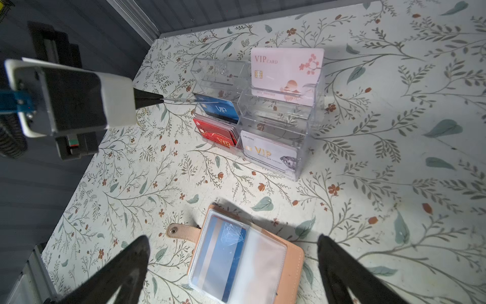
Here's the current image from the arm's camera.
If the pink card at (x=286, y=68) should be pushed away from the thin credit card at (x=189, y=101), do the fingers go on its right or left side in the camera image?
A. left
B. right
A.
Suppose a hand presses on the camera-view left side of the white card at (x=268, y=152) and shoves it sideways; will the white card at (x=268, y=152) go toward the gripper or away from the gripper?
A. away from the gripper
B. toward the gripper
A.
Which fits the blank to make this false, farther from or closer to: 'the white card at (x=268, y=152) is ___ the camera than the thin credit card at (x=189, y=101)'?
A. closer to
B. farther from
B.
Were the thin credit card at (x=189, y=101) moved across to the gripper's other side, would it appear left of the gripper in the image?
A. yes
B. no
B.
